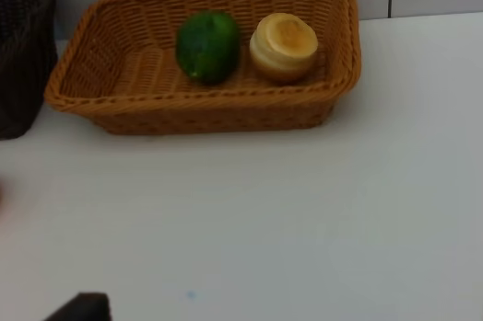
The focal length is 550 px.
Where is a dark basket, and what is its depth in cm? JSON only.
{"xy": [12, 51], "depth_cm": 52.7}
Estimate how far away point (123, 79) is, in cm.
61.9
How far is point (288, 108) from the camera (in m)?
0.508
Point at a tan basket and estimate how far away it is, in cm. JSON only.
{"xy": [206, 121], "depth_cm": 53.5}
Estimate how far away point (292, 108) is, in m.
0.506
